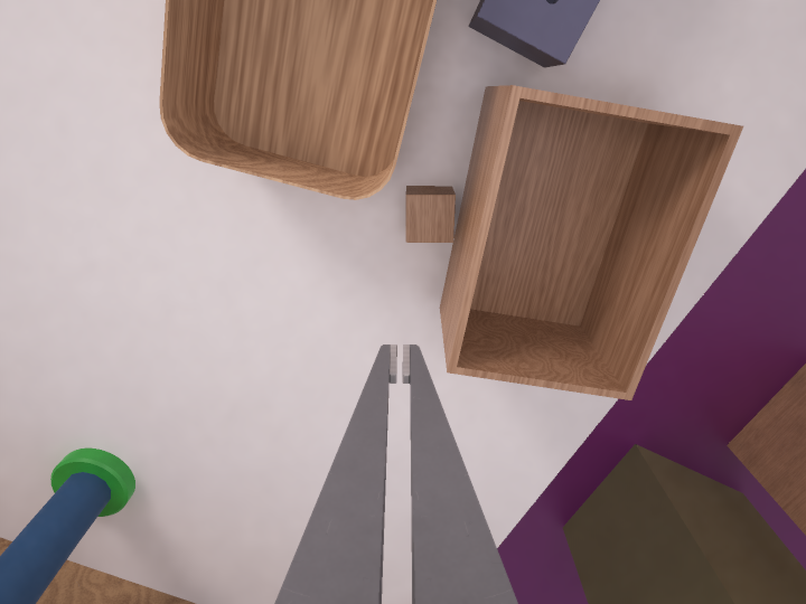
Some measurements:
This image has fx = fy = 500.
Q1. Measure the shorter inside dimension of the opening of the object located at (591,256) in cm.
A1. 14 cm

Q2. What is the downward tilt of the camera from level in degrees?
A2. 67 deg

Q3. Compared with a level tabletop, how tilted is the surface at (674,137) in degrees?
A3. 90 deg

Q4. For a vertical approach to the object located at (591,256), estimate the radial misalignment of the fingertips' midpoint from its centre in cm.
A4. 13 cm

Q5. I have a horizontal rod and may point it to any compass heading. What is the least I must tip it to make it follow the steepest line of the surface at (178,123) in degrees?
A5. 90 deg

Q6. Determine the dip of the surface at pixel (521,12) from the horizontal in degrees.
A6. 0 deg

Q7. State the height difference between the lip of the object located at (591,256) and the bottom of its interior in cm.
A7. 12 cm

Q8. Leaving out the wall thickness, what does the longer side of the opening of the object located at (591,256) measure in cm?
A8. 20 cm

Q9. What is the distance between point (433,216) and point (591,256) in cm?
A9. 16 cm

